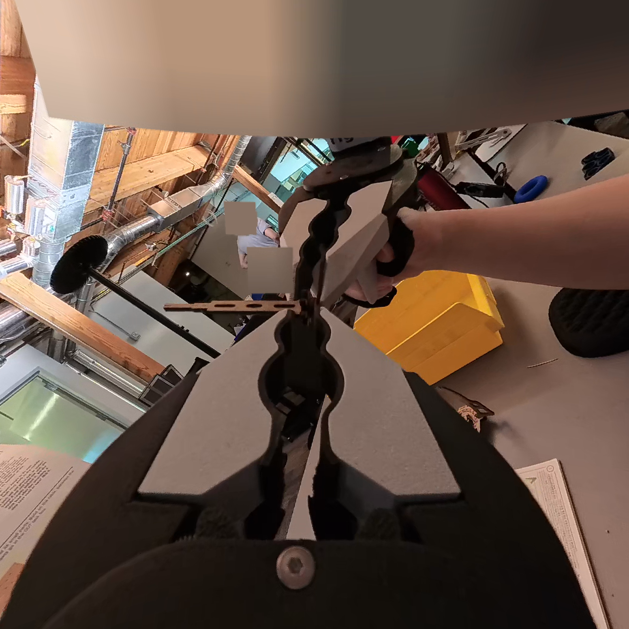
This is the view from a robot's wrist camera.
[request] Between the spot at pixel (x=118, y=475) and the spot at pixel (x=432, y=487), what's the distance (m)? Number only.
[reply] 0.06
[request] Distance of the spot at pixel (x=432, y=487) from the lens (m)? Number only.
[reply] 0.06
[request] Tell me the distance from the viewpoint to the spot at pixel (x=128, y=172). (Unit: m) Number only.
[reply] 4.53
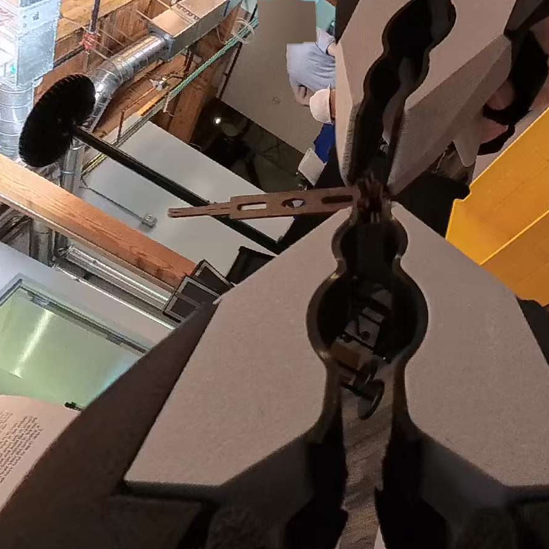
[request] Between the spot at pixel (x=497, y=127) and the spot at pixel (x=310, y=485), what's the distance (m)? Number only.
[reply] 0.20
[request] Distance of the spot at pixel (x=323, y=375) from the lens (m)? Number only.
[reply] 0.08
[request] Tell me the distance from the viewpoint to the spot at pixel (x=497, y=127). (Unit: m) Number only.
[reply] 0.21
